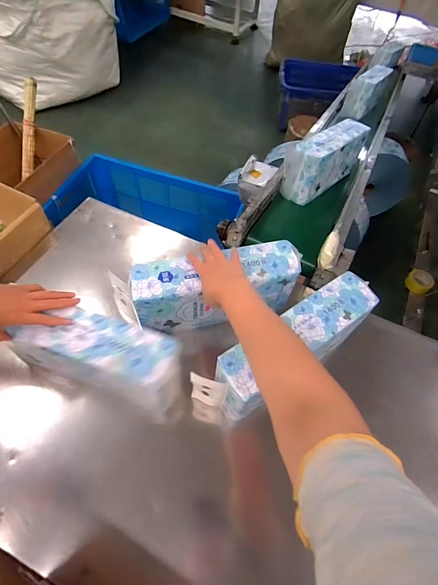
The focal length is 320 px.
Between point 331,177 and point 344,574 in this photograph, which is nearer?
point 344,574

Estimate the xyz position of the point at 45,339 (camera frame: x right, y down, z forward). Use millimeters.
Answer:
(-299, 81, 564)

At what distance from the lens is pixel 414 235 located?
1848 millimetres

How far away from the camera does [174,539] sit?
88.2 cm

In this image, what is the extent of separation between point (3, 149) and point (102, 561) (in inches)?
65.07

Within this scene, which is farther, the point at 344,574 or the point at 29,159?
the point at 29,159

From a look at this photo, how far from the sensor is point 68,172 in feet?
4.84

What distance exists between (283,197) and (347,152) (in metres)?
0.25

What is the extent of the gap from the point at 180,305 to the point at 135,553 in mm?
437

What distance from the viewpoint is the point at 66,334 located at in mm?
564

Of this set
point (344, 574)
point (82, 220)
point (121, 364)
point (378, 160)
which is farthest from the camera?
point (378, 160)

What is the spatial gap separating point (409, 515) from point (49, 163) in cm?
166.3

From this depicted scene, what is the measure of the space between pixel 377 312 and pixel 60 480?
1.60 m

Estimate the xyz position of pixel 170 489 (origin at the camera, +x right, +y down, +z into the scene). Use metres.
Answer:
(-0.139, 0.560, 0.938)

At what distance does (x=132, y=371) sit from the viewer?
0.54 m

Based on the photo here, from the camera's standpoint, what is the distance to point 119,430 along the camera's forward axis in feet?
3.12

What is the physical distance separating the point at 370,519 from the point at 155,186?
164.8 centimetres

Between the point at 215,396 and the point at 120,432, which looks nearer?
the point at 215,396

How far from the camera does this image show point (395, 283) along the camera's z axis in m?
1.68

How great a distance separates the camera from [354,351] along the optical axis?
0.75 meters

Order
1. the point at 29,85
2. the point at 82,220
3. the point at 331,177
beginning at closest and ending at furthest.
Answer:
the point at 82,220, the point at 331,177, the point at 29,85

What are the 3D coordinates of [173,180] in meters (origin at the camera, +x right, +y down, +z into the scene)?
(-0.225, -0.555, 1.579)

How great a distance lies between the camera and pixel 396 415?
0.70 meters
